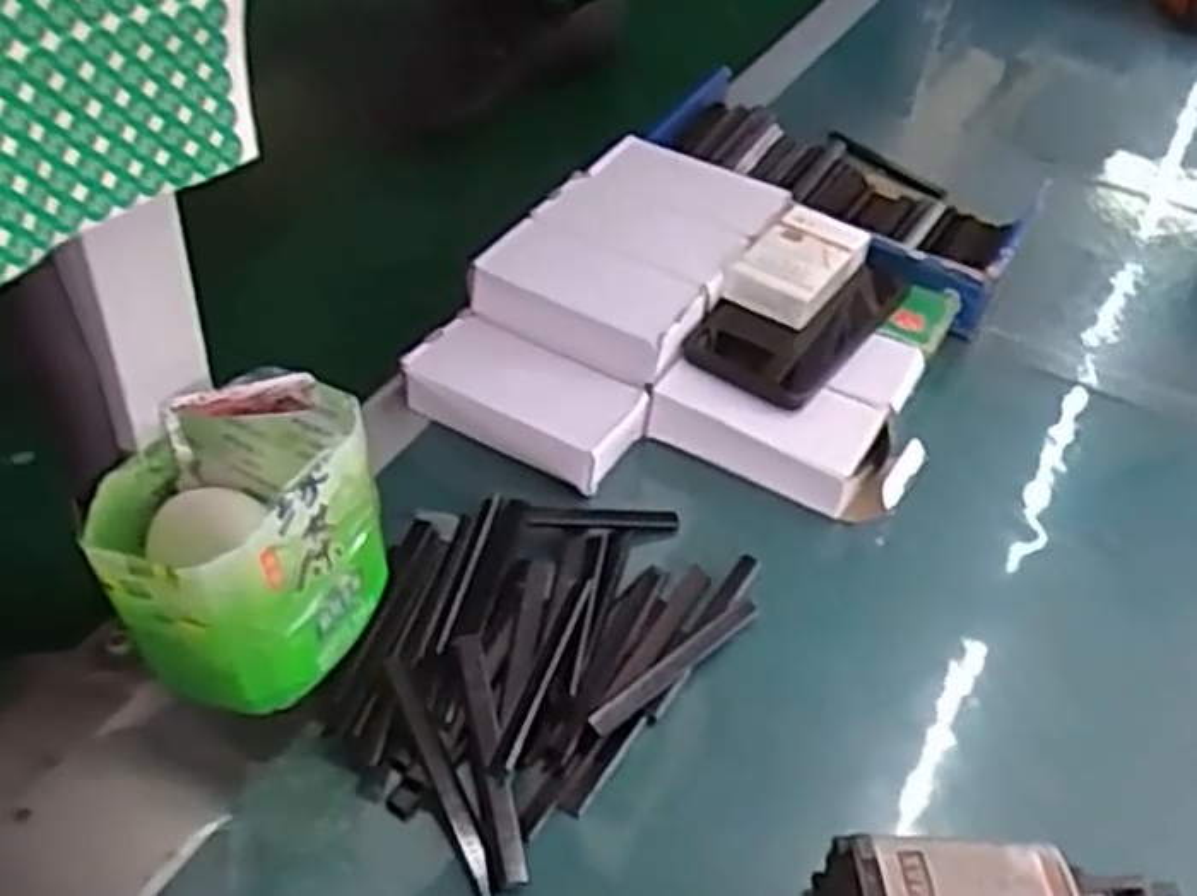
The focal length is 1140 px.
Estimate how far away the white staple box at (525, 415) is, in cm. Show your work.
Edges: (417, 346), (628, 449)
Actual size ≈ 13.3 cm
Apparent size = √((628 − 417)² + (449 − 346)²) = 235 px
Distance from the camera = focal length × actual size / apparent size = 1140 × 13.3 / 235 = 64.5 cm
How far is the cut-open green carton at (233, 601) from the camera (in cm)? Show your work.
Edges: (272, 371), (272, 711)
Actual size ≈ 13.5 cm
Apparent size = 711 − 371 = 340 px
Distance from the camera = focal length × actual size / apparent size = 1140 × 13.5 / 340 = 45.3 cm
